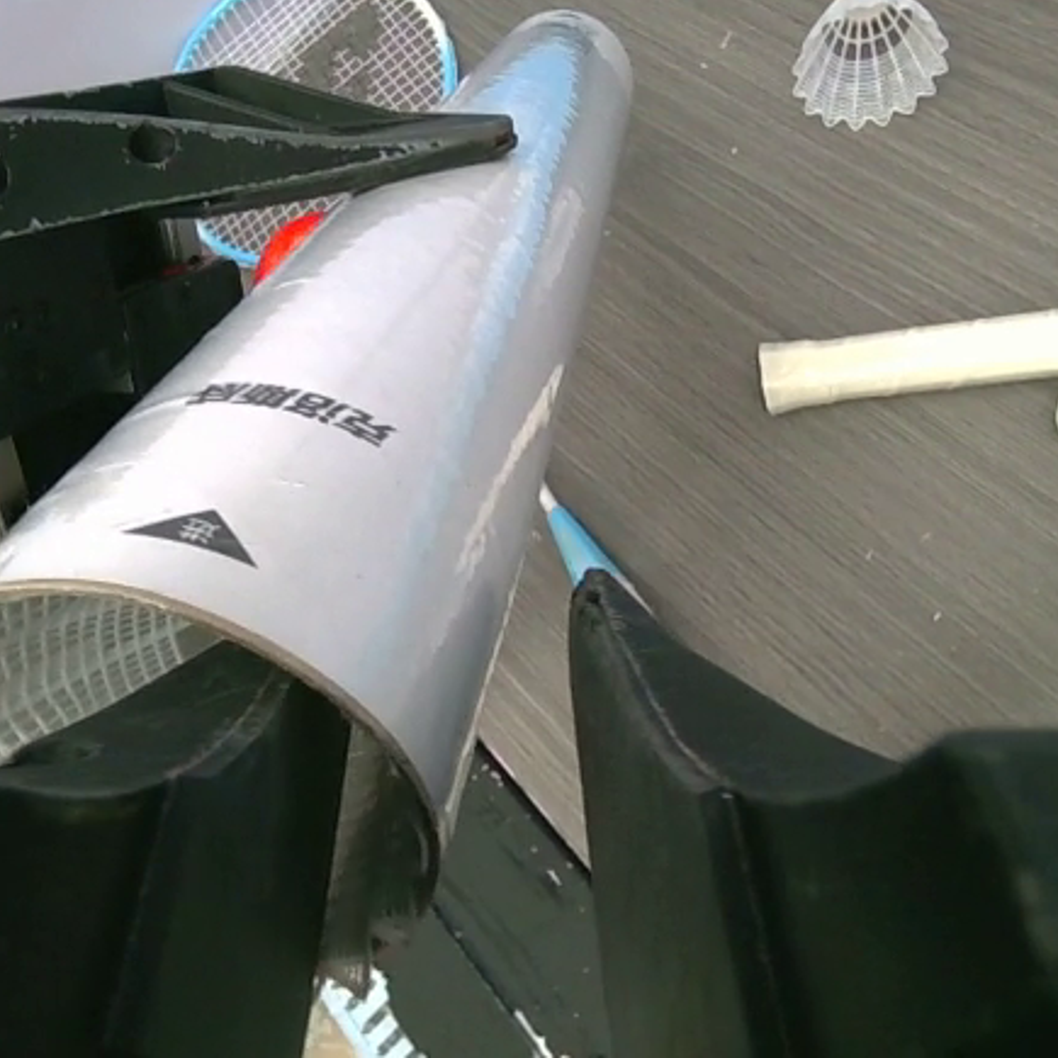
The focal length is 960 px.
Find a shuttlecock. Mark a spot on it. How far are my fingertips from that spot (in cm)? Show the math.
Where the fingertips would meet: pixel (460, 588), depth ~ 14.9 cm
Shuttlecock: pixel (871, 59), depth ~ 43.1 cm
Forward = object depth - fingertip depth = 43.1 - 14.9 = 28.2 cm
Right of the fingertips ~ 18.3 cm
Down from the fingertips ~ -20.7 cm
Total distance = sqrt(forward**2 + right**2 + down**2) = sqrt(28.2**2 + 18.3**2 + (-20.7)**2) = 39.5 cm
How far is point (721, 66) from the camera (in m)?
0.48
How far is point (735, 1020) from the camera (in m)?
0.06
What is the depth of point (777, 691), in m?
0.39
